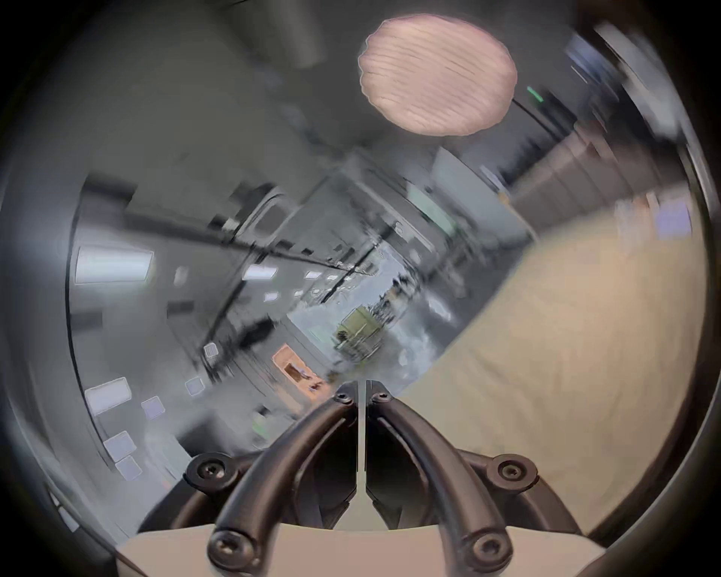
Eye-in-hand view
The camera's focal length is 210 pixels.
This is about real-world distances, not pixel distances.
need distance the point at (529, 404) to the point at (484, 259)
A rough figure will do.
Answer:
3.6m
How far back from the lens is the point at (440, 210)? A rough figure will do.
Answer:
3.9m
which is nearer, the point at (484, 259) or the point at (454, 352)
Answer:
the point at (454, 352)
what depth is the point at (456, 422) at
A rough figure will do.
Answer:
0.6m
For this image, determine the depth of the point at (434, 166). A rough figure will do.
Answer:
3.1m
